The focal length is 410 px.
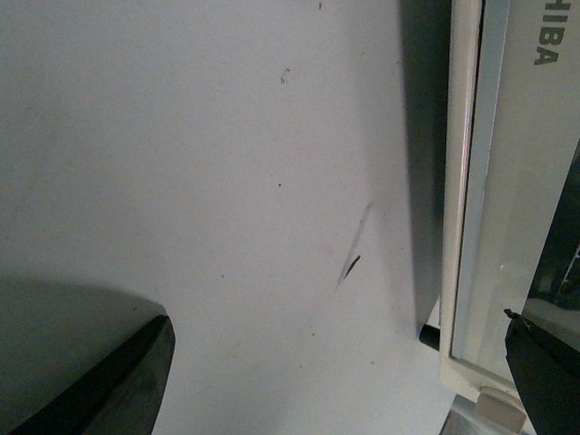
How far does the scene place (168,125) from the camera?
0.278ft

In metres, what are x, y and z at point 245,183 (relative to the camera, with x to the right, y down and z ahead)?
(-0.012, -0.009, 0.108)

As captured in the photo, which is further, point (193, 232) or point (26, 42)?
point (193, 232)

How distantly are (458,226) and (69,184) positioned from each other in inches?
6.73

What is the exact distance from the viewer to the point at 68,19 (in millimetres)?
65

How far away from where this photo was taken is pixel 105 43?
7.0 cm

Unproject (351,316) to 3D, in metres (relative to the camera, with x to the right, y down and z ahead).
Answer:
(0.030, 0.048, 0.200)

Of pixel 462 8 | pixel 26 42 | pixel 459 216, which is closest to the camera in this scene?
pixel 26 42

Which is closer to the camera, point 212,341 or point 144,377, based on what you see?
point 144,377

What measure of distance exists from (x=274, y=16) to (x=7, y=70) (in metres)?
0.061

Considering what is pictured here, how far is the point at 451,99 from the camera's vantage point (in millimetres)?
150

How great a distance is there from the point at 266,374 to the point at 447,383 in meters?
0.244

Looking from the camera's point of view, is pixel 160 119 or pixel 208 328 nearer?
pixel 160 119

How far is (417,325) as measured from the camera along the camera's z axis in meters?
0.329

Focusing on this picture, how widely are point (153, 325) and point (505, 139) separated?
138 millimetres

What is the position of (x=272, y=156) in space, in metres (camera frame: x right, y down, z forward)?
(-0.005, -0.017, 0.114)

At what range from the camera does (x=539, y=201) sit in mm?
162

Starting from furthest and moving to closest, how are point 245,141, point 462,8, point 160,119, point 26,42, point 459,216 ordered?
point 459,216 → point 462,8 → point 245,141 → point 160,119 → point 26,42

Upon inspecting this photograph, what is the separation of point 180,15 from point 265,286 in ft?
0.260

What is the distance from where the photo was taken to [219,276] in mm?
110

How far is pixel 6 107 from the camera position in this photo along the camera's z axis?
62 mm

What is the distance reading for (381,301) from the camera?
233 millimetres

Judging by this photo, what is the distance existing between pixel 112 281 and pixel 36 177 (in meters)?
0.026
